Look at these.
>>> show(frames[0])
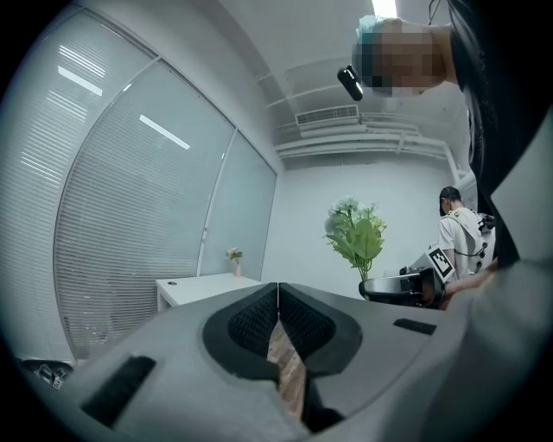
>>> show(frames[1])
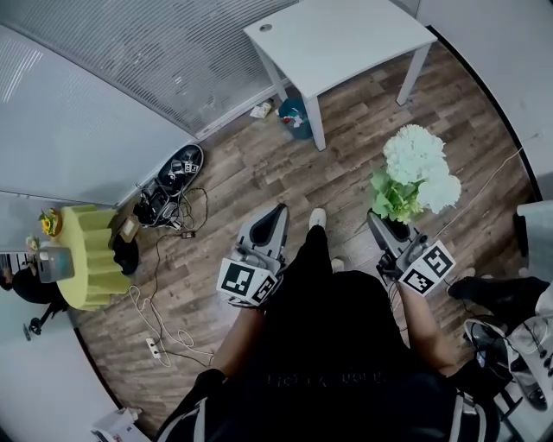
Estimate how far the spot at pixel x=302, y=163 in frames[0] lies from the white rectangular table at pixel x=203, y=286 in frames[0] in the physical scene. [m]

2.40

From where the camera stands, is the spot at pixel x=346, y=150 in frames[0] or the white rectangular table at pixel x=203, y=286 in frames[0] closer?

white rectangular table at pixel x=203, y=286 in frames[0]

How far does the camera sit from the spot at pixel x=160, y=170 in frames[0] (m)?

0.70

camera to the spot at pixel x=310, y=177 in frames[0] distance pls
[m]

2.17

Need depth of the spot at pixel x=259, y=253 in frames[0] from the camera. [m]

1.88

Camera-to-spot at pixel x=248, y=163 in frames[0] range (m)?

1.56

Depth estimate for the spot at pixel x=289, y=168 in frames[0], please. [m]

2.38

